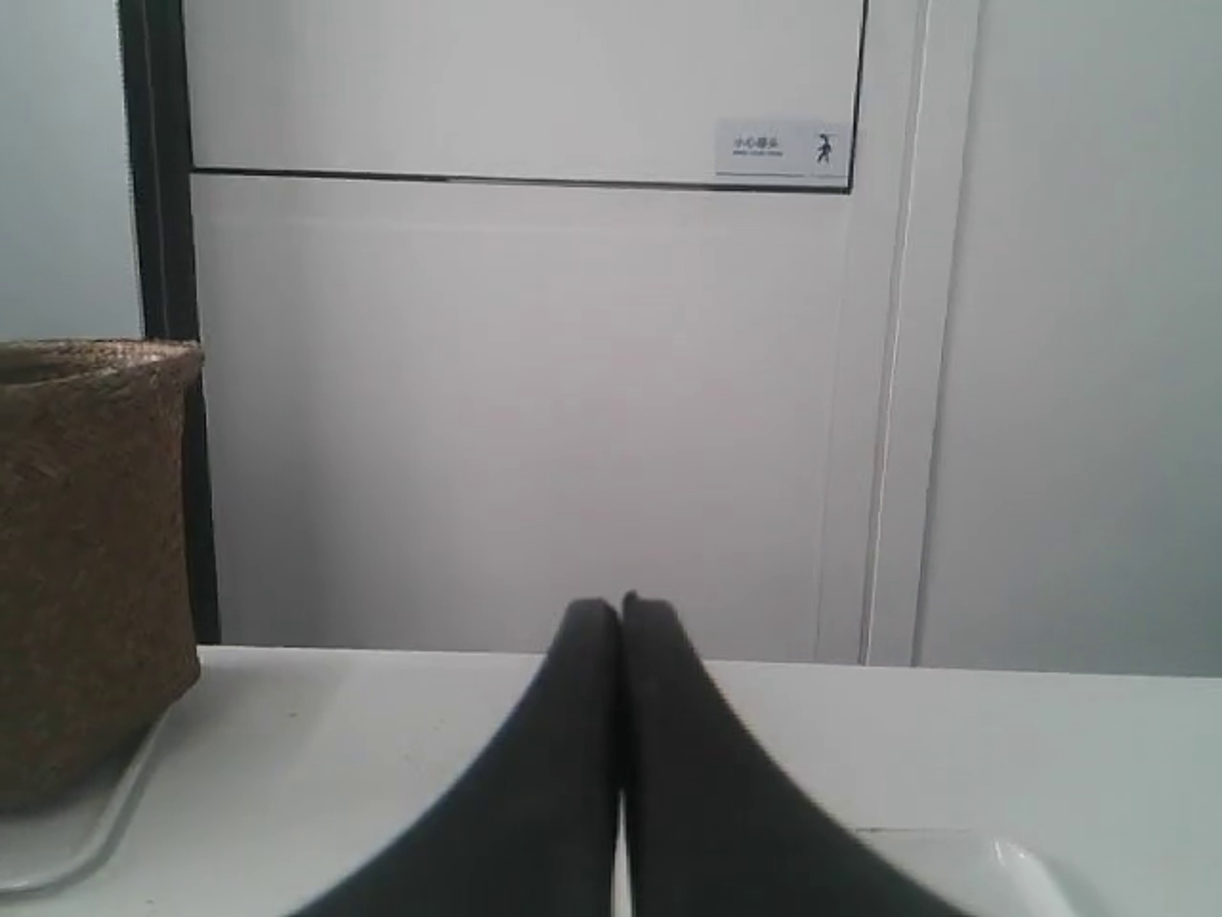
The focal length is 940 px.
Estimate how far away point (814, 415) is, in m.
1.06
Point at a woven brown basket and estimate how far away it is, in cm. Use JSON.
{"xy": [86, 554], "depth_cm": 53.2}
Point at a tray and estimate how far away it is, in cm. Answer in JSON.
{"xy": [984, 870], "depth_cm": 50.2}
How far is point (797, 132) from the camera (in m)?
1.00
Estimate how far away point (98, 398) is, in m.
0.51
